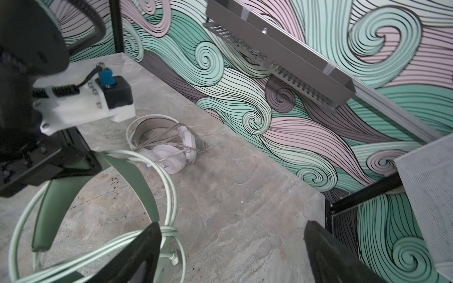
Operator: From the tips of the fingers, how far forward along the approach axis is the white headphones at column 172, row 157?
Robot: 300 millimeters
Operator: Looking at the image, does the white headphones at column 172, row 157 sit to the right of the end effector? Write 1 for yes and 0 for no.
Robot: 0
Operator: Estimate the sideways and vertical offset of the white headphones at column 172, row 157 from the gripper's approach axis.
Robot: 158 millimeters to the left and 146 millimeters down
